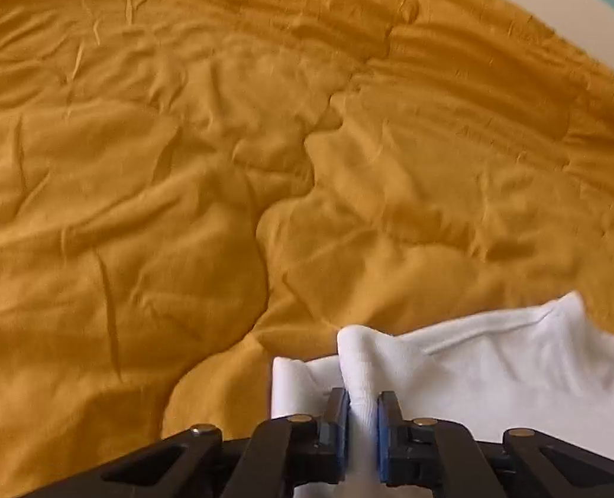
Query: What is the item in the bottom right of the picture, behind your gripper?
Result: It is a piece of white fabric that looks like a garment.
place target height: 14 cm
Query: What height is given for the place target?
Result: The place target height is 14 cm.
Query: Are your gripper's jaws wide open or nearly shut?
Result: They are nearly shut, with only a narrow gap between them.
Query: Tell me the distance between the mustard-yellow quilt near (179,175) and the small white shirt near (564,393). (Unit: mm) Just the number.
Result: 230
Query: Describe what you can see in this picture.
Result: A black two-jaw gripper is at a piece of white fabric lying on a wrinkled mustard-yellow quilt.
